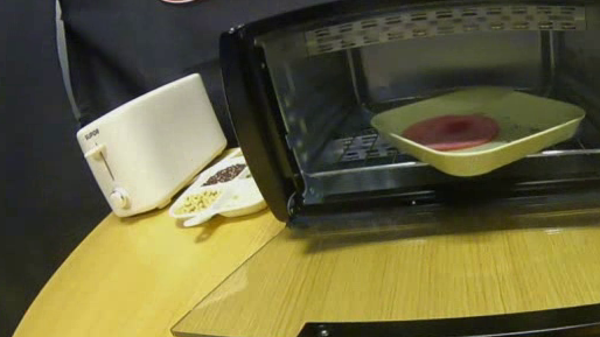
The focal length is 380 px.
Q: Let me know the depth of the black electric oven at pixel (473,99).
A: ~298 mm.
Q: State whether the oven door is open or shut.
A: The oven door is open.
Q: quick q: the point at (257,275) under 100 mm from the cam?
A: No.
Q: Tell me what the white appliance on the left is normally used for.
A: It is a toaster, normally used for toasting slices of bread.
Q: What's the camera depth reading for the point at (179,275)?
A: ~315 mm.
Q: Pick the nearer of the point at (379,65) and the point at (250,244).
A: The point at (250,244).
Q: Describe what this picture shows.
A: A black toaster oven holding a pale green square dish with a flat reddish round item in it sits on a wooden table, beside a white toaster and a white divided dish of small dark and pale yellow pieces.
